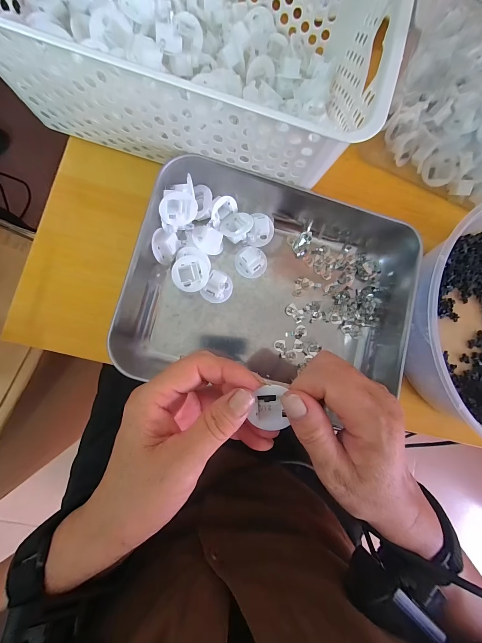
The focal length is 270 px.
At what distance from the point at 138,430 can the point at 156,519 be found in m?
0.04

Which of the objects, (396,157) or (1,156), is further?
(1,156)

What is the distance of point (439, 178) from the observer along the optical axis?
0.30 meters

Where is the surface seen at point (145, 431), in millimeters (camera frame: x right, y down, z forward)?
(-52, 60, 145)

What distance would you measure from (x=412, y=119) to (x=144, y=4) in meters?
0.28

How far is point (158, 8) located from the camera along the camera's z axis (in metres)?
0.24

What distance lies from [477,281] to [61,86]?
430 mm

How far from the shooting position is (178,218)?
0.24 m

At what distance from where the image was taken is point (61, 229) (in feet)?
0.83

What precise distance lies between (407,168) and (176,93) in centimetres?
26.6

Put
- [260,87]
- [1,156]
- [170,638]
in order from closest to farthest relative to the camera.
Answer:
1. [170,638]
2. [260,87]
3. [1,156]

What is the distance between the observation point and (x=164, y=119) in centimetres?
20.3

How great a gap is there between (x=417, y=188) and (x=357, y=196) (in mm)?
61

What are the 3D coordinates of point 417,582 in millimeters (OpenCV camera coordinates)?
(115, 171, 171)

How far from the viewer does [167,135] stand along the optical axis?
220 mm

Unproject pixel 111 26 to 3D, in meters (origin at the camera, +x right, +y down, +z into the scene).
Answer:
(-0.104, -0.235, 0.218)

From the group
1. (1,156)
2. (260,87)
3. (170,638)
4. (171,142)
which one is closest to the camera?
(170,638)

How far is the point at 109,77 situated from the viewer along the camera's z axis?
181 mm

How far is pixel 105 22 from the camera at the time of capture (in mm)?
214

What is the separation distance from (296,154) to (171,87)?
96mm

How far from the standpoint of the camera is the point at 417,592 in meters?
0.17

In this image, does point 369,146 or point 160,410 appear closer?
point 160,410

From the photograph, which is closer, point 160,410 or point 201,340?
point 160,410
